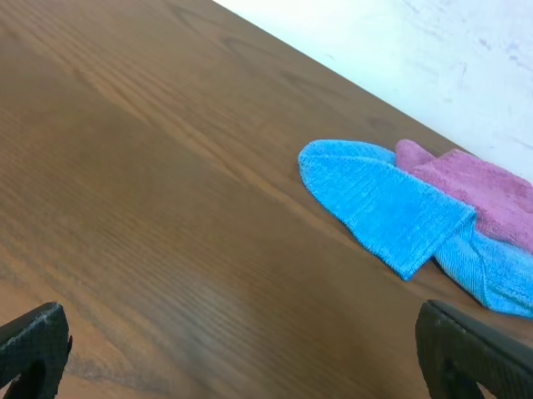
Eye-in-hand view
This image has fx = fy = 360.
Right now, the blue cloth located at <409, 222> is 29.5 cm from the gripper tips.
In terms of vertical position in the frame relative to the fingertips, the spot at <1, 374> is further down.
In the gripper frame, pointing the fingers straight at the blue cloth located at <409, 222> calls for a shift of 16.2 cm right and 9.1 cm down.
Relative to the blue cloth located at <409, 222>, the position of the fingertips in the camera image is lower.
